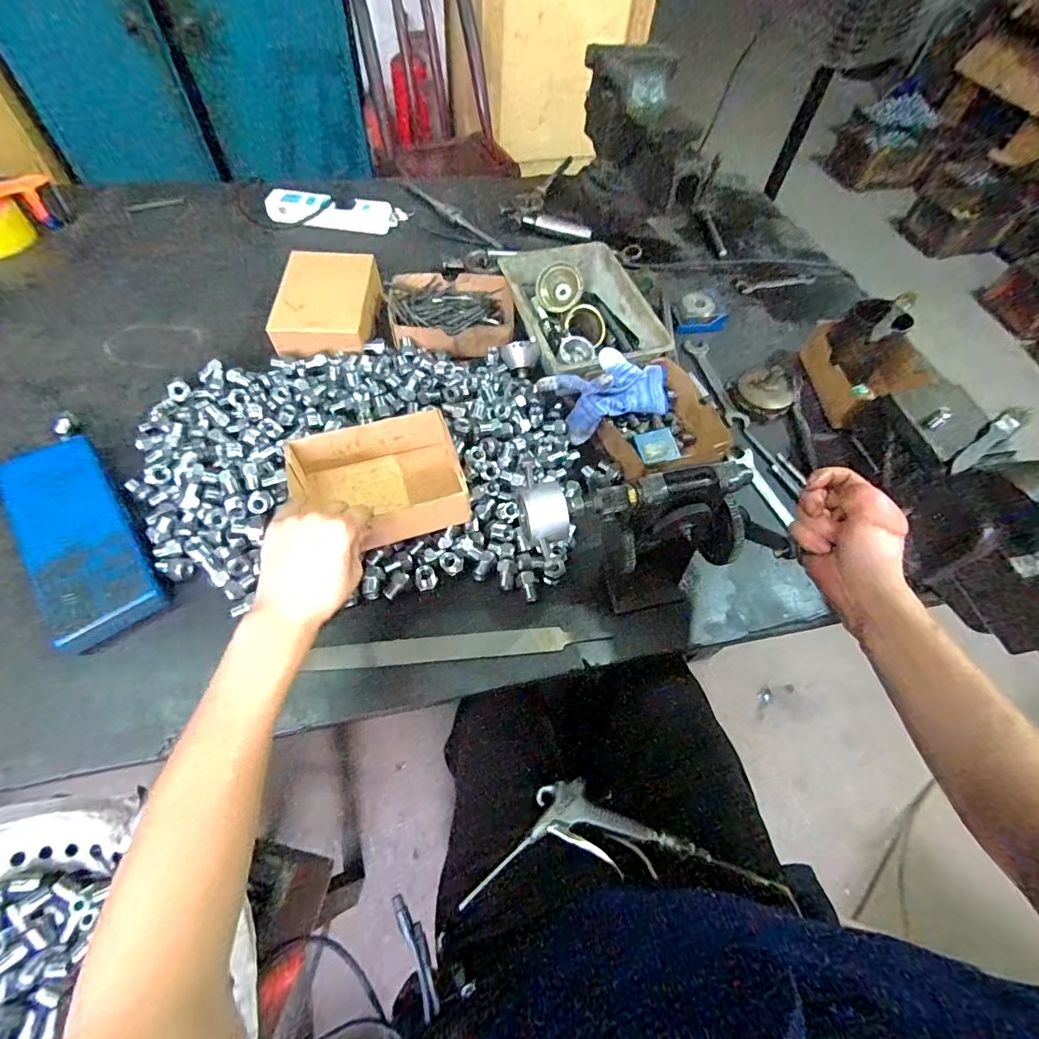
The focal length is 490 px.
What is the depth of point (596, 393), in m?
0.571
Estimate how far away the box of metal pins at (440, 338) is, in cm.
70.7
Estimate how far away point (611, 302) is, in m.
0.673
